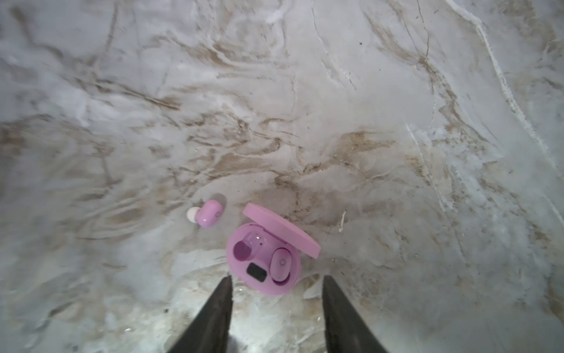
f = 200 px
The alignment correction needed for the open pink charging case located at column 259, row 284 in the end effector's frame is 12 mm to the left and 47 mm down.
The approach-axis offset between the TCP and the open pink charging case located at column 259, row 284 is 36 mm.
